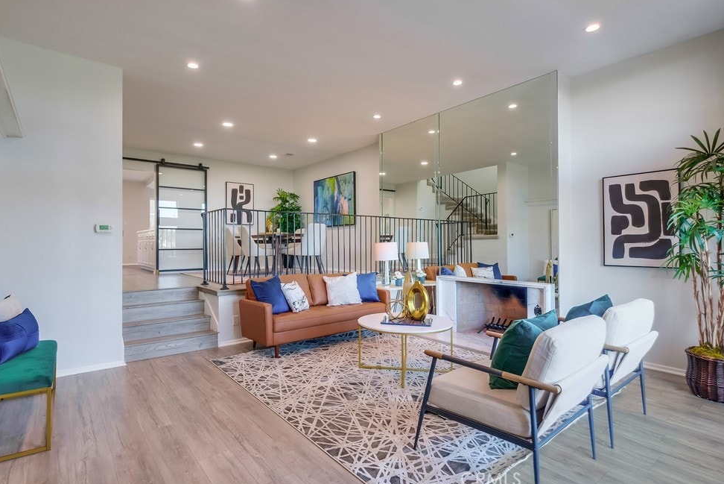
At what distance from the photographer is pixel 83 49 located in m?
3.52

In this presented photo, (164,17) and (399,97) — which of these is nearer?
(164,17)

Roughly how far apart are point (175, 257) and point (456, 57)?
22.9ft

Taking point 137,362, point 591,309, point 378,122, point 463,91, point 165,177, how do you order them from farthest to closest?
1. point 165,177
2. point 378,122
3. point 463,91
4. point 137,362
5. point 591,309

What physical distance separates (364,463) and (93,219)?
354 cm

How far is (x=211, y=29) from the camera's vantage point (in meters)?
3.23

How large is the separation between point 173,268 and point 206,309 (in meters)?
3.70

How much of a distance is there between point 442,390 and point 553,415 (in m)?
0.56

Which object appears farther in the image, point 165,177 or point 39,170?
point 165,177

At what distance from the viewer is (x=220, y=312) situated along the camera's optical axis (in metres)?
4.61

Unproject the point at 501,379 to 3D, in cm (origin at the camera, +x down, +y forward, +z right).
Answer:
(76, 203, 77)

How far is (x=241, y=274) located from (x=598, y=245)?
5617mm

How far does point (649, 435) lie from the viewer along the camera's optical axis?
242cm

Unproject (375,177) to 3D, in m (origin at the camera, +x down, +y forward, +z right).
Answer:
(-1.26, 7.10, 0.26)

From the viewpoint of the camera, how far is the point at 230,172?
28.5 feet

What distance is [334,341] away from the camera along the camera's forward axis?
468 cm

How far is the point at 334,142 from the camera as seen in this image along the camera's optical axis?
22.8ft

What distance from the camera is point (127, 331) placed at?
419cm

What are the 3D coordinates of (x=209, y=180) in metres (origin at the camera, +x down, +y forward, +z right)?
(-1.43, 8.41, -3.53)

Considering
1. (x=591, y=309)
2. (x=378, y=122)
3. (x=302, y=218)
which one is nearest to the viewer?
(x=591, y=309)

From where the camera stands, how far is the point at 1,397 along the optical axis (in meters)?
2.10

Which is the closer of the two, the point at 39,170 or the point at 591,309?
the point at 591,309

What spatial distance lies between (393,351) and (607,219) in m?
2.77
